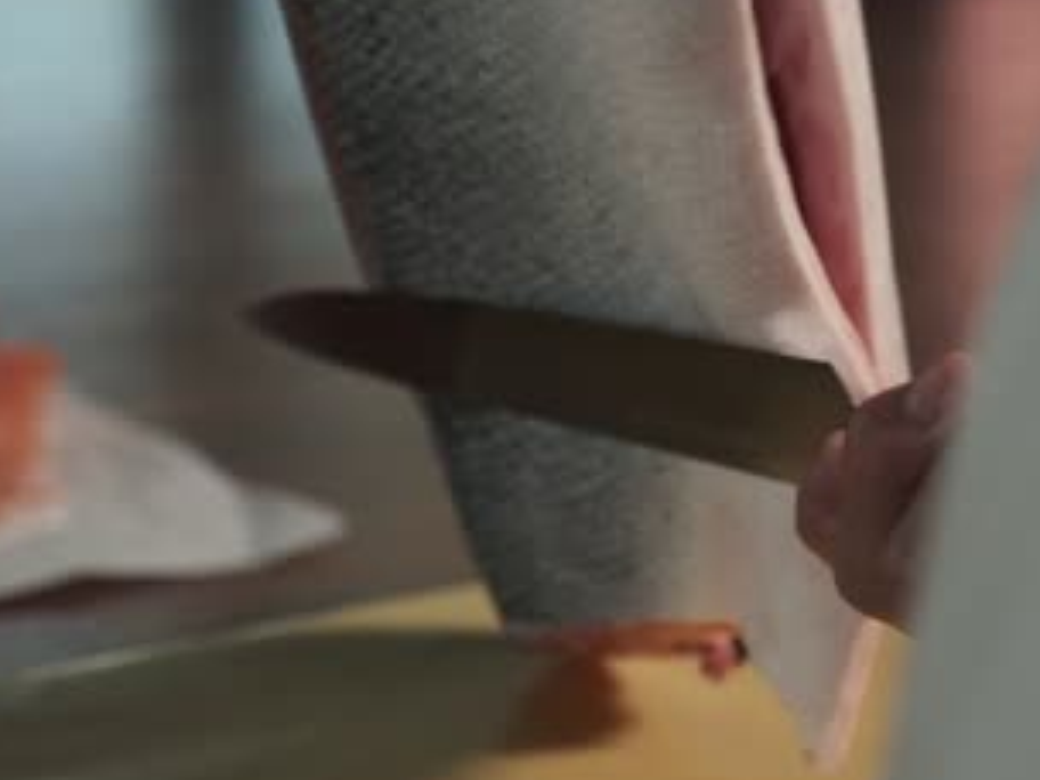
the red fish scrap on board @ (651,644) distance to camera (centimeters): 135.5
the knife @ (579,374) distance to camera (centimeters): 120.8
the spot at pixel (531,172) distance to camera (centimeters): 123.0
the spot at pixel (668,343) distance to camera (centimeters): 117.9
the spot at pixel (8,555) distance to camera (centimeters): 152.0
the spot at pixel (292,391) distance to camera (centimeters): 178.9
